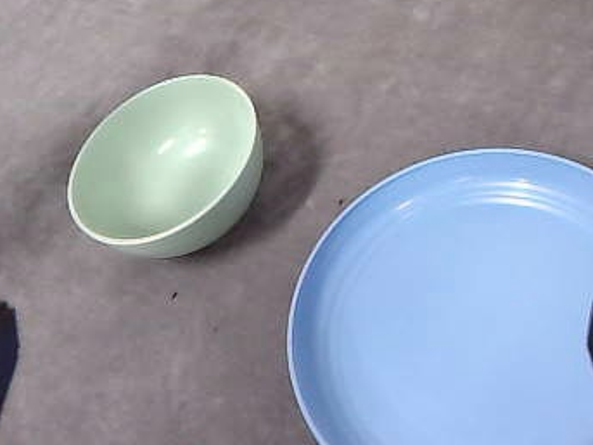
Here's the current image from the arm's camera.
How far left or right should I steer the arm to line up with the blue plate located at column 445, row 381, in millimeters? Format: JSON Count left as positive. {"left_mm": -71}
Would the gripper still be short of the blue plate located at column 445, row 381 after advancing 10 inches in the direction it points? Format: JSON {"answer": false}
